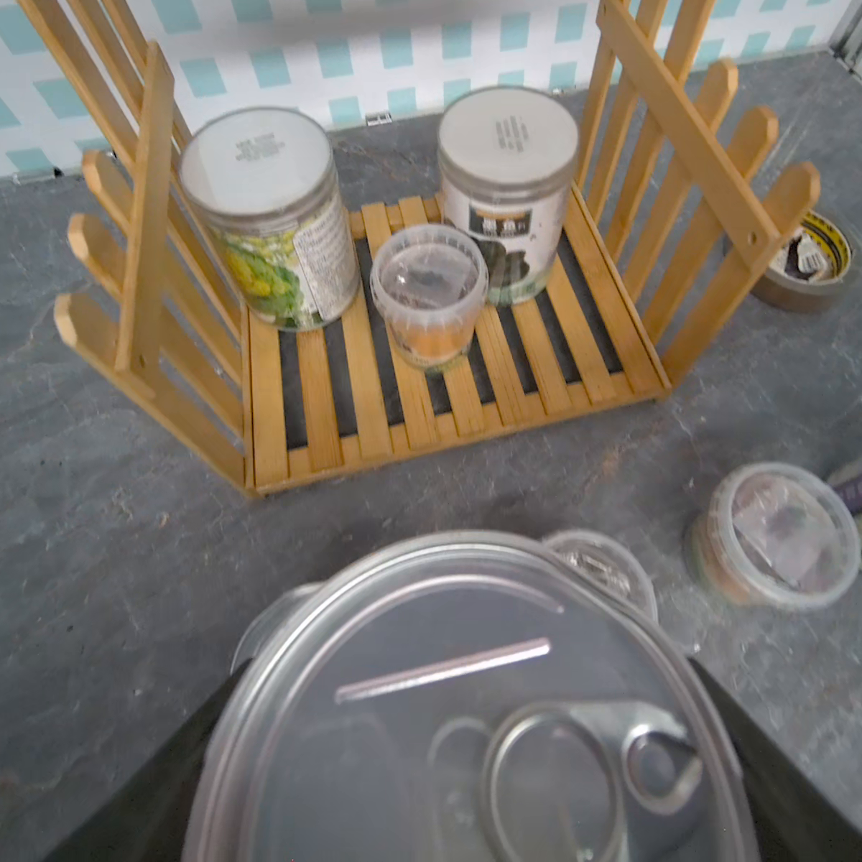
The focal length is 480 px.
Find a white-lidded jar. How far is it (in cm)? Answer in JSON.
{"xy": [261, 184], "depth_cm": 26.3}
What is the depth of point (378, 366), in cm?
34.4
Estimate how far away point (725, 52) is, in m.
0.562
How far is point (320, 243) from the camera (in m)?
0.289
